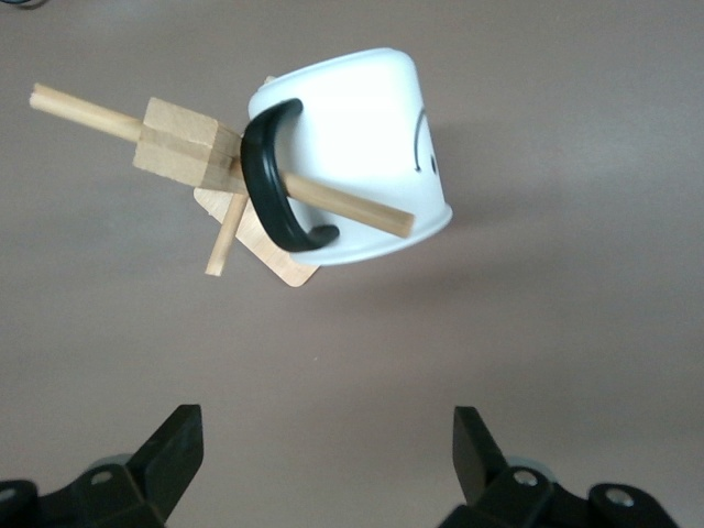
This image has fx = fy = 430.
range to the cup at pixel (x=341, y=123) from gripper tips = 12.6 cm.
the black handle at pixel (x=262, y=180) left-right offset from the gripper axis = Left: 2.5 cm.
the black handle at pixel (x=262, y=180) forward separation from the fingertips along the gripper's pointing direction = 0.7 cm.
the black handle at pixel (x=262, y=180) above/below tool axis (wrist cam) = Up: 9.5 cm.
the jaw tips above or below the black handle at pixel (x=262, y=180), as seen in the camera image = Below.
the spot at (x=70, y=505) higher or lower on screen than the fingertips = Lower.
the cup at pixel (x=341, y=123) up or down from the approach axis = Up.
